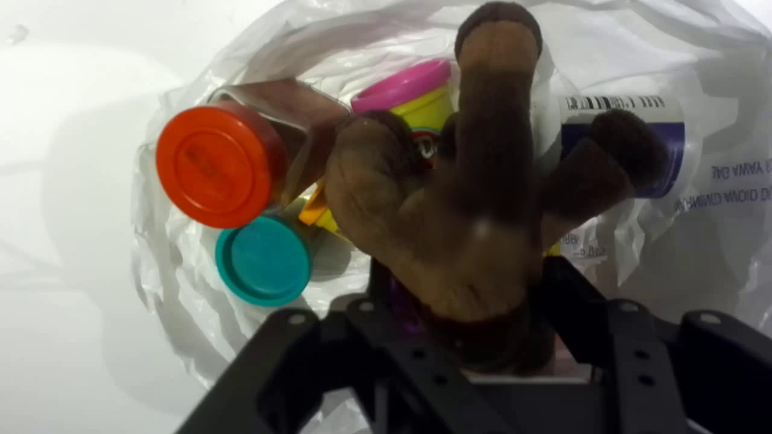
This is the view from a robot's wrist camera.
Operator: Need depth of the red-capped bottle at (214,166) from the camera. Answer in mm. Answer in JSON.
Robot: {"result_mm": 153}
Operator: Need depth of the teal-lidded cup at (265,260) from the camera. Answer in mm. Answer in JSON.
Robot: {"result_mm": 222}
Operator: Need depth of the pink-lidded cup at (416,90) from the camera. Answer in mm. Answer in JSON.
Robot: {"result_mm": 194}
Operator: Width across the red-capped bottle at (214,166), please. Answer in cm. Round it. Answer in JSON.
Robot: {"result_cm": 5}
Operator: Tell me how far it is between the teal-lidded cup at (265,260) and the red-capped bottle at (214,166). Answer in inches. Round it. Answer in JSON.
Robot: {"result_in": 3}
